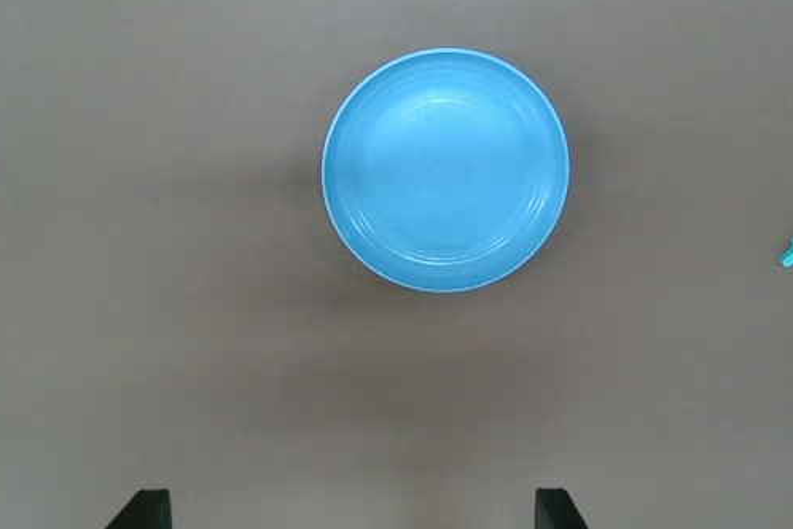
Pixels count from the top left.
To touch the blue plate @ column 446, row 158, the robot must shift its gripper 53 mm to the right, 121 mm up and 355 mm forward.
